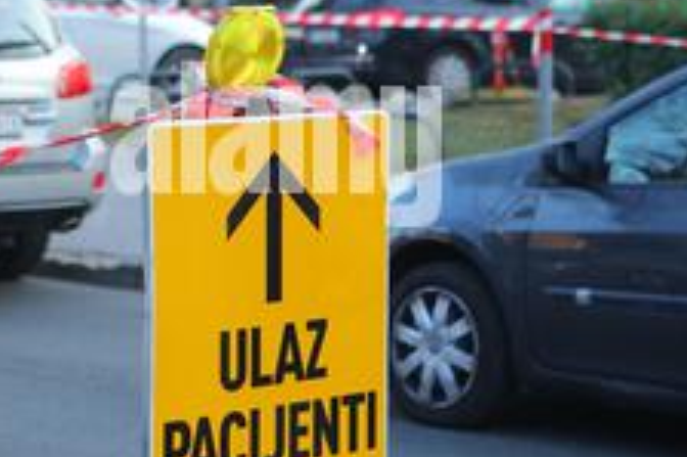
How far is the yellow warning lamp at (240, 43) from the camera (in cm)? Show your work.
Endpoints: (244, 6), (244, 90)
Physical size ≈ 19.0 cm
Size in the image = 90 − 6 = 84 px
Focal length ≈ 2130 px
Depth = focal length × physical size / size in the image = 2130 × 19.0 / 84 = 481.8 cm
